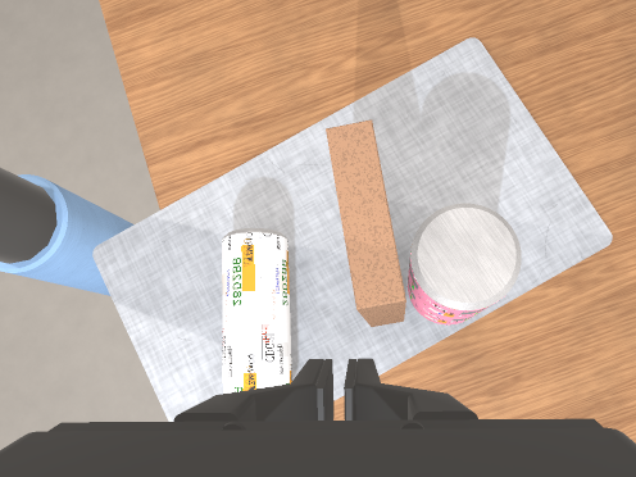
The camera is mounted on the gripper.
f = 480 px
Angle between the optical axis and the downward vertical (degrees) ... 17
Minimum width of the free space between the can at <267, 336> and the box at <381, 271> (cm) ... 5.4
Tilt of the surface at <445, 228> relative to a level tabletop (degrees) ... 0
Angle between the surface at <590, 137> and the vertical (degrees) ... 90
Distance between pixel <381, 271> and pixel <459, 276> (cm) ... 5.0
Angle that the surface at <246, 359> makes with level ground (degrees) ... 1
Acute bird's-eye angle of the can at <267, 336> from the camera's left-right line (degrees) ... 88
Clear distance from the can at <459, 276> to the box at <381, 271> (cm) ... 0.8
